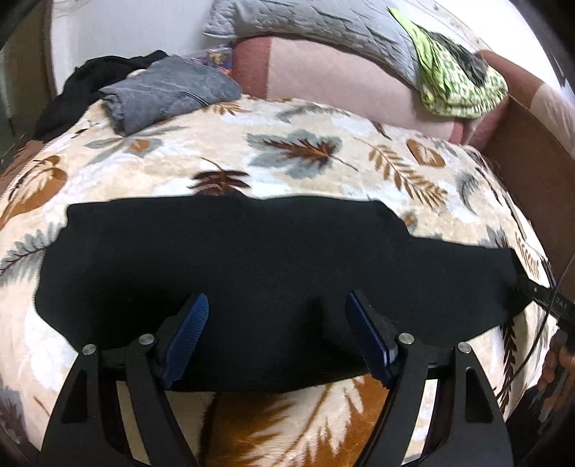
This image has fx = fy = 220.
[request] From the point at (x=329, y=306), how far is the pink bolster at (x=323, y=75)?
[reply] As the crow flies, the point at (x=329, y=306) to the pink bolster at (x=323, y=75) is 54.8 centimetres.
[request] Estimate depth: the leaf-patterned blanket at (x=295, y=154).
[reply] The camera is separated from the leaf-patterned blanket at (x=295, y=154) by 28.3 centimetres.
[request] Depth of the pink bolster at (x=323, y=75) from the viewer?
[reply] The pink bolster at (x=323, y=75) has a depth from the camera of 44.1 centimetres.
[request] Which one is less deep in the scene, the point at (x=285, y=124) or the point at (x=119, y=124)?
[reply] Weighing the point at (x=285, y=124) against the point at (x=119, y=124) for camera distance, the nearer is the point at (x=119, y=124).
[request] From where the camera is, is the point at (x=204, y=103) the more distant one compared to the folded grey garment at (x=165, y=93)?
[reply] yes
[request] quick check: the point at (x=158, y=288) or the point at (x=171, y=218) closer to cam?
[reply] The nearer to the camera, of the point at (x=158, y=288) and the point at (x=171, y=218), is the point at (x=158, y=288).
